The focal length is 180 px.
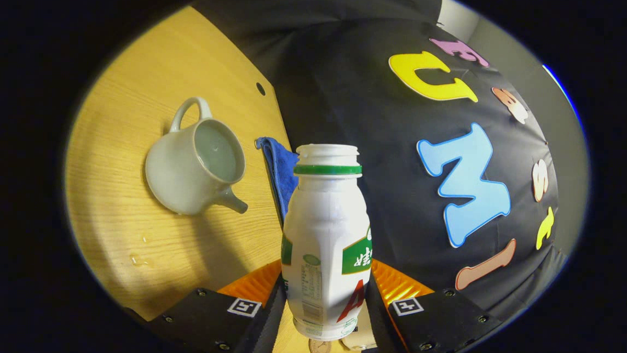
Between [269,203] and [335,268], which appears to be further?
[269,203]

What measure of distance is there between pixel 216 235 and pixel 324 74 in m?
0.575

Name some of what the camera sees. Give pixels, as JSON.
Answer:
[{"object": "water bottle", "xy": [327, 240]}, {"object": "wooden table", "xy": [121, 147]}, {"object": "teapot", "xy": [195, 172]}]

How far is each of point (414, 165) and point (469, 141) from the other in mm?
219

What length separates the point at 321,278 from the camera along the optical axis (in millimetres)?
81

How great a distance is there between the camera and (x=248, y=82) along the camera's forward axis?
0.417m

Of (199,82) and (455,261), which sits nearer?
(199,82)

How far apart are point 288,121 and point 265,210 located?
0.355m

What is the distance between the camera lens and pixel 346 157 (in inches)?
3.60

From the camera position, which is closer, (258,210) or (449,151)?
(258,210)

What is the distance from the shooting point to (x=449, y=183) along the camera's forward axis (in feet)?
1.203

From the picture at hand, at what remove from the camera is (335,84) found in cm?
49.5

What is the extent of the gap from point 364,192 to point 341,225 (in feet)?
1.237

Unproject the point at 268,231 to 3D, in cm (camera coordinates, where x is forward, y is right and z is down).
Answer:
(28.3, -7.9, 10.6)

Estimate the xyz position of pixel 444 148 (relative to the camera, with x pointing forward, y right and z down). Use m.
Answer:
(0.378, 0.360, -0.093)

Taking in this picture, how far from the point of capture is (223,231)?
0.196 m

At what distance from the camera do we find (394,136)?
42.8 cm

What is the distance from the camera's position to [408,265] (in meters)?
0.384
